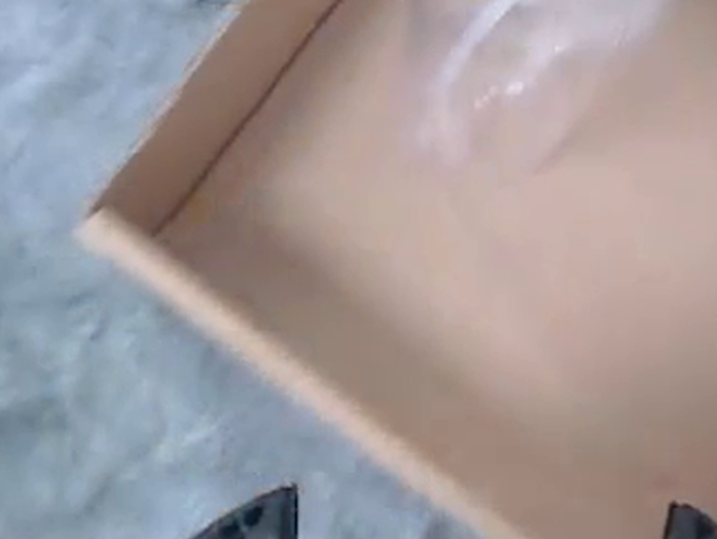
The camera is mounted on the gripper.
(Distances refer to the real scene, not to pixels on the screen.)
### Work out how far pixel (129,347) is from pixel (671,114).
about 5.8 inches

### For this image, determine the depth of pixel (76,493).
about 9.3 inches

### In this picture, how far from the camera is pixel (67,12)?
about 10.1 inches

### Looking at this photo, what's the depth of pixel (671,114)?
about 10.2 inches

